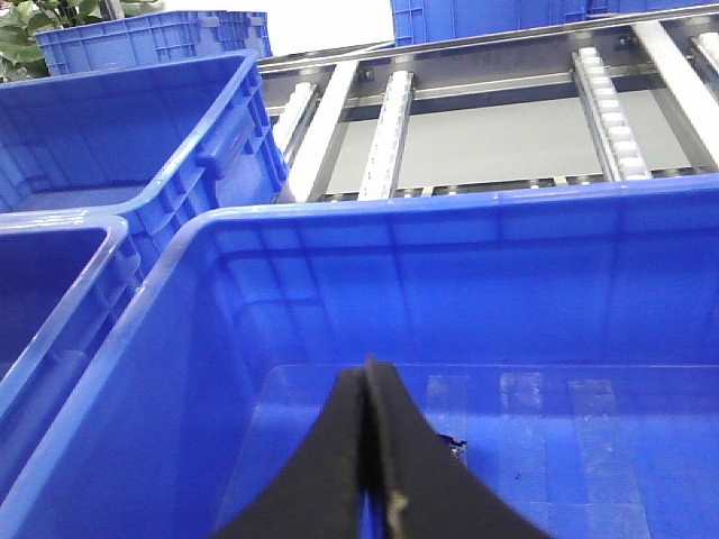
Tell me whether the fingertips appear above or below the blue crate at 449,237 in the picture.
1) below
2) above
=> 1)
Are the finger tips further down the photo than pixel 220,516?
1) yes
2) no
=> 2)
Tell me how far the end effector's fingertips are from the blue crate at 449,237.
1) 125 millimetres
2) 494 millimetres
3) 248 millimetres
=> 3)
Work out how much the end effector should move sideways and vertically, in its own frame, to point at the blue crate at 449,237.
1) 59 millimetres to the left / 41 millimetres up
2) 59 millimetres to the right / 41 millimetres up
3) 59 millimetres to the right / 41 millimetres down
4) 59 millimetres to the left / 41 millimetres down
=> 3)
